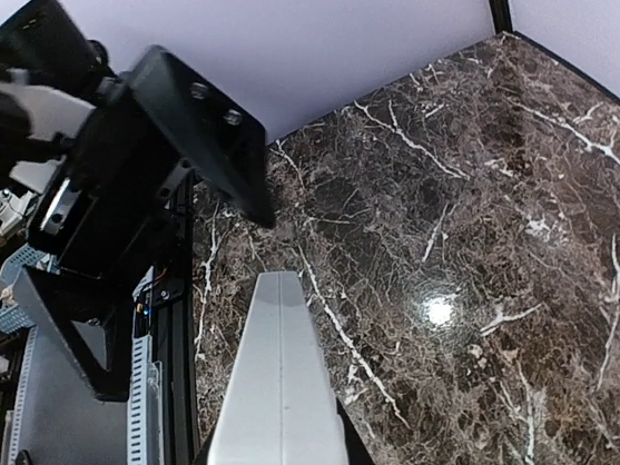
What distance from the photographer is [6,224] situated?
1.08 metres

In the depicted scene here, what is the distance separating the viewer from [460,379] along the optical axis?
335 mm

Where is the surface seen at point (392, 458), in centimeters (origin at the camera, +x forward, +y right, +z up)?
(6.6, 1.7, -4.5)

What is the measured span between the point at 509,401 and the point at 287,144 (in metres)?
0.54

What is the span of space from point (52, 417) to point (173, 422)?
296 mm

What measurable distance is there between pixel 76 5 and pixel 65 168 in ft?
1.73

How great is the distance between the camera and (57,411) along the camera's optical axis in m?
0.52

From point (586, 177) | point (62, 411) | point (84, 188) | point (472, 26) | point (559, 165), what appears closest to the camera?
point (84, 188)

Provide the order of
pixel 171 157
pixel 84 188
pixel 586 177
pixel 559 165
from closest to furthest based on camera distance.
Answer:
pixel 84 188 → pixel 171 157 → pixel 586 177 → pixel 559 165

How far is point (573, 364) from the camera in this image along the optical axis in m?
0.29

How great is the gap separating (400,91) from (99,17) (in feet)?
1.75

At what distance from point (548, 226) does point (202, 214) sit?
54.4 centimetres

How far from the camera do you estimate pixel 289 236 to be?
54.1 centimetres

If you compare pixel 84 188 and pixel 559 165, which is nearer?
pixel 84 188

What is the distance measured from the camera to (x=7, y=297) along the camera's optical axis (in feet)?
2.02

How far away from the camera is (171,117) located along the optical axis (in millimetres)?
122

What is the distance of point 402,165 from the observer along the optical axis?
0.53m

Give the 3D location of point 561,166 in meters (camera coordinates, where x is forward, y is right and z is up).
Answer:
(0.412, 0.323, 0.081)

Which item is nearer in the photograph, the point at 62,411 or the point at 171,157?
the point at 171,157

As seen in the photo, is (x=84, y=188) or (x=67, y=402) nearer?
(x=84, y=188)

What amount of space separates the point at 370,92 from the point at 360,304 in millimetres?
462

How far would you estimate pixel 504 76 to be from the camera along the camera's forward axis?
1.785 ft

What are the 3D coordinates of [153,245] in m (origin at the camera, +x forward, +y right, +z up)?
(0.188, -0.082, -0.007)
